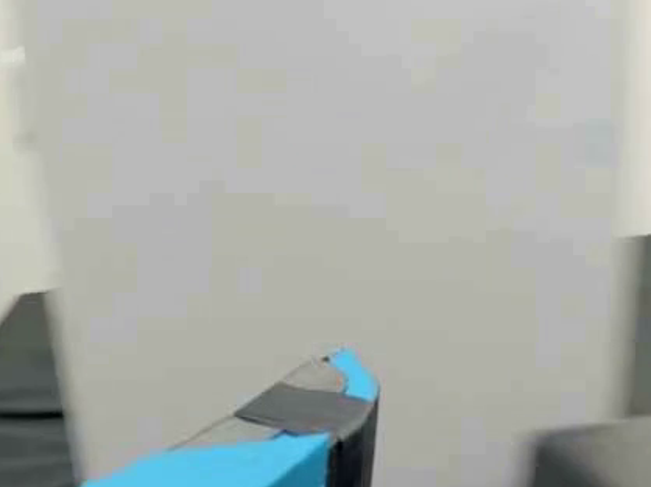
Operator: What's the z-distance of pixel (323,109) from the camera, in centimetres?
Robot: 27.3 cm
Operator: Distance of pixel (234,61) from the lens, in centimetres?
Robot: 25.6 cm
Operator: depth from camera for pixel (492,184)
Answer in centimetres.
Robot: 30.5 cm
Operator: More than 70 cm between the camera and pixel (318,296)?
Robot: No
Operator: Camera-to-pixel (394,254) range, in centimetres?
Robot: 29.2 cm
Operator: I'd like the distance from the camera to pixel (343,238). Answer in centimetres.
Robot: 28.3 cm
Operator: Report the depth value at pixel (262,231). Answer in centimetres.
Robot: 26.9 cm
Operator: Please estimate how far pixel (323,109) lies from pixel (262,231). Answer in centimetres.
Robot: 5.2 cm
